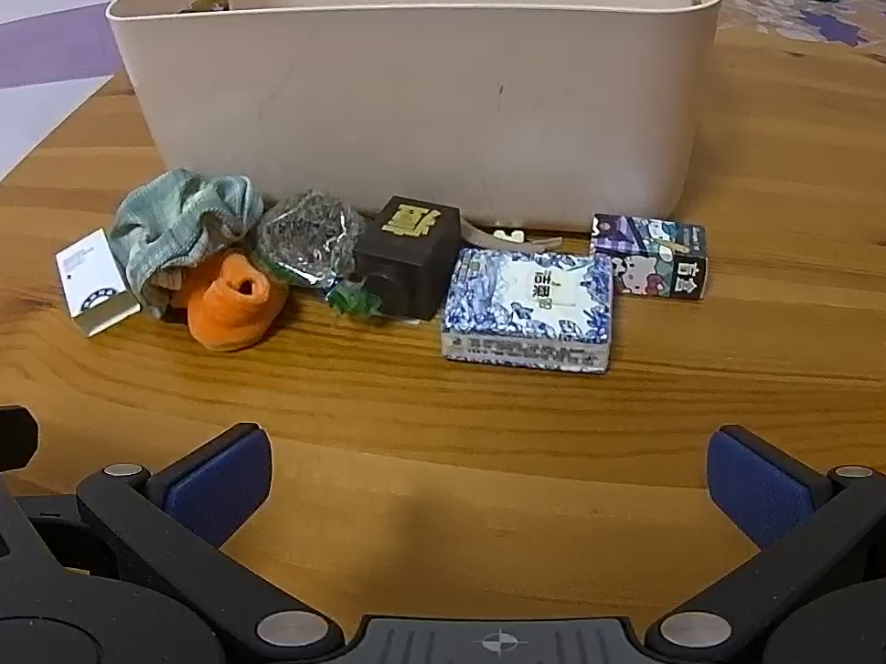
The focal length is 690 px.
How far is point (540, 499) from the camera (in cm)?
22.1
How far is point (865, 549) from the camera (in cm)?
7.3
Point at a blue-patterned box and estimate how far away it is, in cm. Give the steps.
Location: (515, 310)
Endpoints: (445, 305), (610, 315)
Size in pixels = sqrt((610 - 445)**2 + (315 - 305)**2) = 165 px
Actual size ~ 6.3 cm
Depth = focal length * actual size / size in pixels = 690 * 6.3 / 165 = 26.3 cm
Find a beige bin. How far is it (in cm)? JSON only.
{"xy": [505, 62], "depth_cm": 25.0}
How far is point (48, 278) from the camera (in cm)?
31.3
